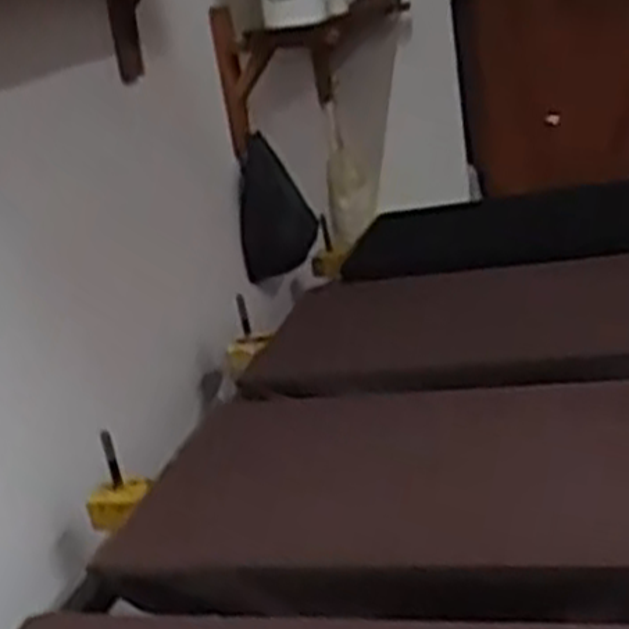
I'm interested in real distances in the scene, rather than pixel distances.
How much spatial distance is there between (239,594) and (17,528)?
1.527 feet

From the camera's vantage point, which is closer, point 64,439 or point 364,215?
point 64,439

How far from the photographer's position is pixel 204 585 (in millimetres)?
1028

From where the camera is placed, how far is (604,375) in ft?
4.26

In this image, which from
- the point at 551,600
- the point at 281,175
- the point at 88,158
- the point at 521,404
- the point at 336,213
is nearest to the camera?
the point at 551,600

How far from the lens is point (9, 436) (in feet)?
4.31

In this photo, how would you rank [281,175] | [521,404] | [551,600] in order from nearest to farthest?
[551,600] < [521,404] < [281,175]

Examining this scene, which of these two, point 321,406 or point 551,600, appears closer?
point 551,600

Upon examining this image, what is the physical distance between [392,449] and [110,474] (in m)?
0.35

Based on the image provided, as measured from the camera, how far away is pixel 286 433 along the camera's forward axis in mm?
1408

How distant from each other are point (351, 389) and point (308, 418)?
7.0 cm

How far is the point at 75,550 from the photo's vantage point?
1431 mm

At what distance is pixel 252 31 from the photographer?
1849 mm

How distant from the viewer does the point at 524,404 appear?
129.3 cm

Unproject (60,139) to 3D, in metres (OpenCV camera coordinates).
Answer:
(-0.334, -0.229, 1.450)

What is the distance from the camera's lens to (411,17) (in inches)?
81.74

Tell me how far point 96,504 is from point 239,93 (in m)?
0.88

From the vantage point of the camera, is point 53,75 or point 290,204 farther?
point 290,204

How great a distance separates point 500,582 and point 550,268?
0.94m

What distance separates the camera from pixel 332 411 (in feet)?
4.56

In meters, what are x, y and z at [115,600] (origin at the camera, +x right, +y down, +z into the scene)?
(-0.197, 0.285, 1.068)

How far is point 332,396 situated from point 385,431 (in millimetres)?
87

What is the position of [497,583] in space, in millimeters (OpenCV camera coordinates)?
(158, 232, 942)
